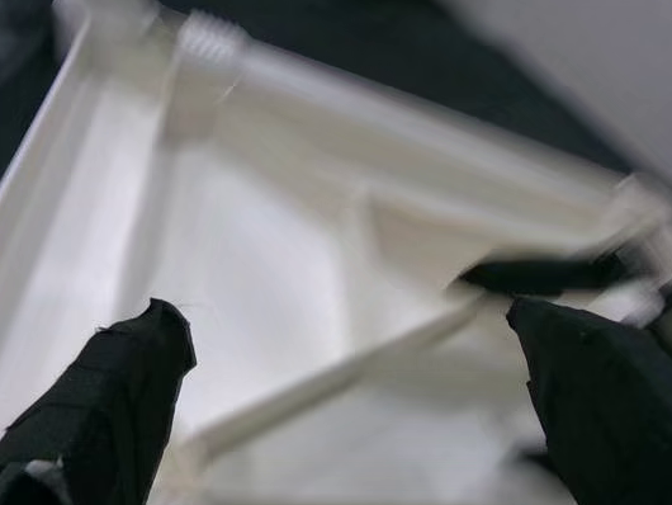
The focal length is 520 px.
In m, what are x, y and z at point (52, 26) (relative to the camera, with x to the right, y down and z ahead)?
(-0.175, -0.140, 0.313)

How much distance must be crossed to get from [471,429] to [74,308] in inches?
7.14

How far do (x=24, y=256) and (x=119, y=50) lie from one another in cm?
14.6

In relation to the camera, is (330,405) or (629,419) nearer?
(629,419)

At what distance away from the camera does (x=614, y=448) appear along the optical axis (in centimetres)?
7.2

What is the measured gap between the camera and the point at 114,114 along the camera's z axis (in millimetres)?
280

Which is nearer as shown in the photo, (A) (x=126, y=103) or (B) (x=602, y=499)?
(B) (x=602, y=499)

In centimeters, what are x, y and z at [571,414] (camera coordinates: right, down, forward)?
(3.8, 2.6, 8.2)

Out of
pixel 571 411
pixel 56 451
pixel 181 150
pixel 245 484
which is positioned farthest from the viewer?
pixel 181 150

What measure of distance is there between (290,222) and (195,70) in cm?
11.1

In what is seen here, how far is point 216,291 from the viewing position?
234 mm

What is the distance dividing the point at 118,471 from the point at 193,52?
0.29 metres

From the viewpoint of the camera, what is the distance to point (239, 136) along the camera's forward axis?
0.967ft

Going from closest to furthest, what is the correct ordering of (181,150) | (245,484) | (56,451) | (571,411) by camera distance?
(56,451) → (571,411) → (245,484) → (181,150)

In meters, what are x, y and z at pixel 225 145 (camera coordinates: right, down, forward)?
(-0.063, -0.061, 0.294)

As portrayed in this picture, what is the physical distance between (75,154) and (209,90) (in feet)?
0.28

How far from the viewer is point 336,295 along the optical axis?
25.6 centimetres

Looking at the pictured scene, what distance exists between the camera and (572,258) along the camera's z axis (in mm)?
217

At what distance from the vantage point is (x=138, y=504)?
7.4 cm

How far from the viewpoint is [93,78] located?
0.29 meters

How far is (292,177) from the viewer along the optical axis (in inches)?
11.77

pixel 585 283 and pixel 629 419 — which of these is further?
pixel 585 283

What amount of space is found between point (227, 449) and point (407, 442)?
0.257 feet
